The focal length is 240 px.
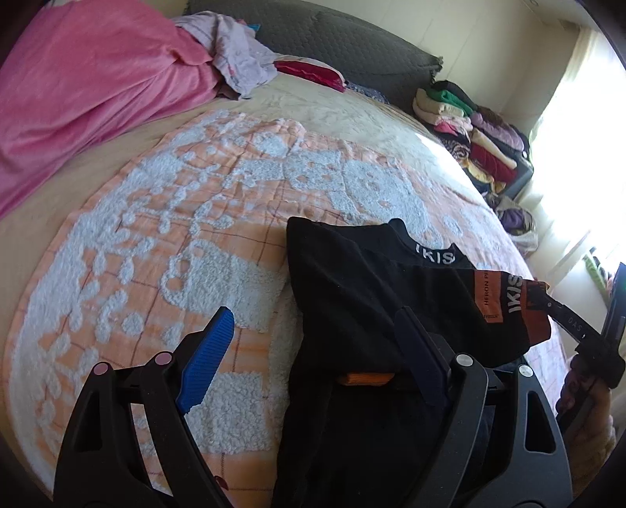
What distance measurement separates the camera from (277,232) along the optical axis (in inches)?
10.36

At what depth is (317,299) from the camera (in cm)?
19.6

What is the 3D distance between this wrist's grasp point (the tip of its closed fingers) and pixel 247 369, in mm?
80

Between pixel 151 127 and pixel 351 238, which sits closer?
pixel 351 238

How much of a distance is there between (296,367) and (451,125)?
1768mm

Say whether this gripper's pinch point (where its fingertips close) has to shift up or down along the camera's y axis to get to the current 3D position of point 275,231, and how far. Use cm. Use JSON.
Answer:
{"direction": "up", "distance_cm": 5.4}

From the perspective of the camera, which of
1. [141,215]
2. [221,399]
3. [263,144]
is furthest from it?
[263,144]

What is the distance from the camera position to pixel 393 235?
0.303 metres

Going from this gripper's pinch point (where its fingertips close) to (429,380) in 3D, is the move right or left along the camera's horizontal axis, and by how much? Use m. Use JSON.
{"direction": "right", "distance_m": 0.041}

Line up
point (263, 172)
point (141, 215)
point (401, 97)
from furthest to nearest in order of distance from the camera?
1. point (401, 97)
2. point (263, 172)
3. point (141, 215)

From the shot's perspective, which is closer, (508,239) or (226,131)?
(226,131)

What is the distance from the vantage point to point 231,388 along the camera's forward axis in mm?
146

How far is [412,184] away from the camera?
52.9cm

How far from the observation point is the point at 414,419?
0.159 metres

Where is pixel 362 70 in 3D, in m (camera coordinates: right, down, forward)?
(0.380, -1.379, 1.456)

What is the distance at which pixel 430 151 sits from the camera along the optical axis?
902 millimetres

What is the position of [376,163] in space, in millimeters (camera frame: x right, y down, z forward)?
(147, -196, 514)

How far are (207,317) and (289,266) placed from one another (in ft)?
0.289

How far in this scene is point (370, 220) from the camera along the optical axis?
344 mm

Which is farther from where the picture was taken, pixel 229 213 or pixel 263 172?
pixel 263 172

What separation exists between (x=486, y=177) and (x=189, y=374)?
6.585 feet

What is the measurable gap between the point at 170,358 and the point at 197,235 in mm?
176

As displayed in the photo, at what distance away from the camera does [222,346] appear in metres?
0.096

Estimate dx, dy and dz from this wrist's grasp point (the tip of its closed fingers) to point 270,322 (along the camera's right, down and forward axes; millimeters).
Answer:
(-35, 27, 66)

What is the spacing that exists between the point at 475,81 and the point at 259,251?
2.682 m

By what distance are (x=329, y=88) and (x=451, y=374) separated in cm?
140.5

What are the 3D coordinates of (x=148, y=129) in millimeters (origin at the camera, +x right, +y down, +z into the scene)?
(-319, -234, 346)
